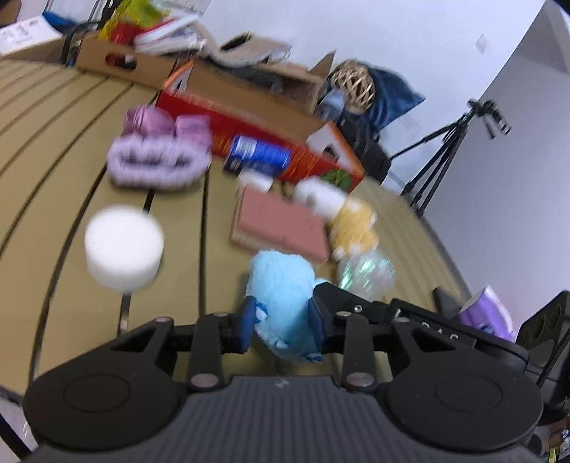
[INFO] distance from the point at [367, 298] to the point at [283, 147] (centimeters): 22.3
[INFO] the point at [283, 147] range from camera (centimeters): 35.0
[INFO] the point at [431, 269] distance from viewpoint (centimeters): 50.7
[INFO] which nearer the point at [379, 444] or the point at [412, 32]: point at [379, 444]
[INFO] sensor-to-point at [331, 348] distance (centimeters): 10.1
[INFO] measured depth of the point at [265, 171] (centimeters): 33.5
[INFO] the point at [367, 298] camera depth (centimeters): 27.0
